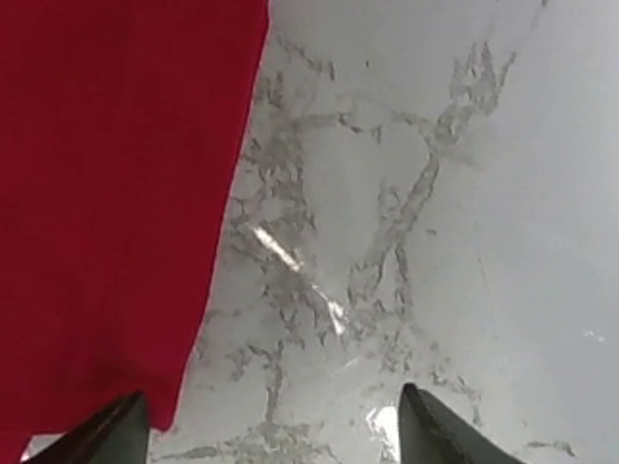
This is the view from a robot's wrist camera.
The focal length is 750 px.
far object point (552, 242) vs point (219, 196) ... point (552, 242)
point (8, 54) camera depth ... 12 centimetres
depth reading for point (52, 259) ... 13 centimetres
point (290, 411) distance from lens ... 16 centimetres
